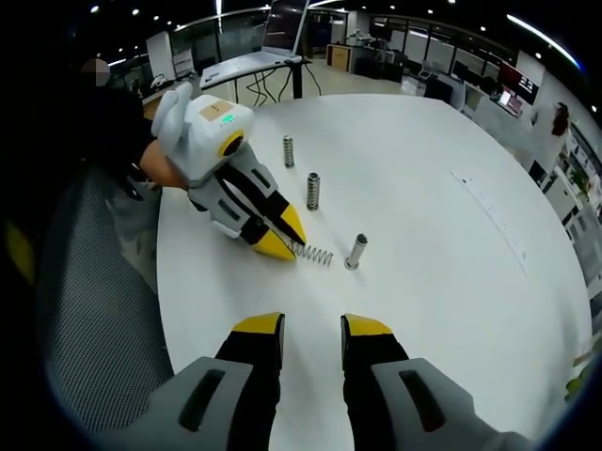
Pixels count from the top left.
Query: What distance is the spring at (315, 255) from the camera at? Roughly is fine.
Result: About 0.24 m.
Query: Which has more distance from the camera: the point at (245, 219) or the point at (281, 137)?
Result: The point at (281, 137).
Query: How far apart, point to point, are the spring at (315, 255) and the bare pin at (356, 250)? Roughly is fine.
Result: About 0.06 m.
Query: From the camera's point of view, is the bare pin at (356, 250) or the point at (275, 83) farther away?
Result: The point at (275, 83).
